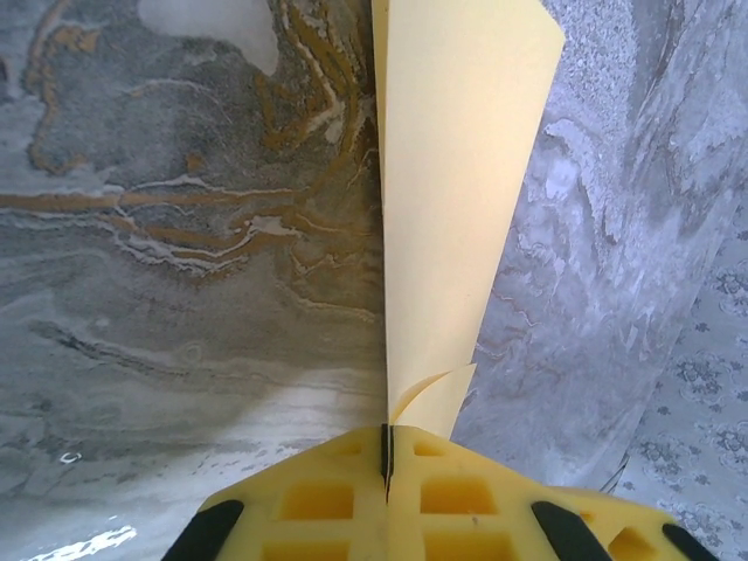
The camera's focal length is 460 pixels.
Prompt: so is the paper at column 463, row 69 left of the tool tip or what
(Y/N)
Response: N

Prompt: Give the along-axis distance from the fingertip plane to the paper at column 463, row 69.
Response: 0.050 m

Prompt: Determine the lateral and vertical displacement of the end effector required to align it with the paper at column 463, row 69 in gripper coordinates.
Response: right 0.018 m, up 0.070 m

